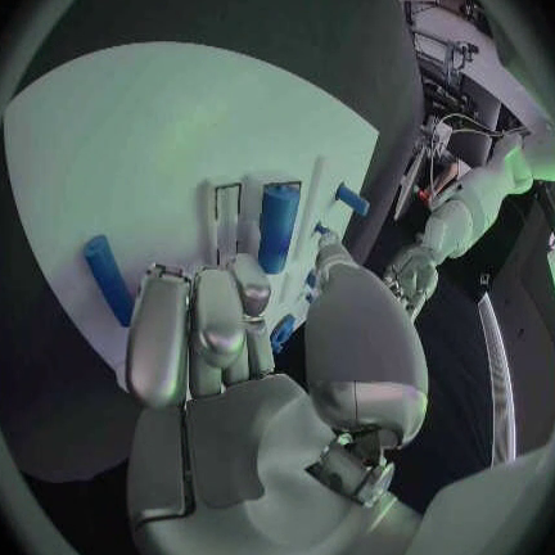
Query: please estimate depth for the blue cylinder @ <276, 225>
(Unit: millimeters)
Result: 127 mm.
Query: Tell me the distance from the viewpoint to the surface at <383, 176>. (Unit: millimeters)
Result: 354 mm.
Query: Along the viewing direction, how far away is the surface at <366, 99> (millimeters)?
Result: 166 mm.
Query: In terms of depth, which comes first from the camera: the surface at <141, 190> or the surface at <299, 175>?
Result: The surface at <141, 190>.
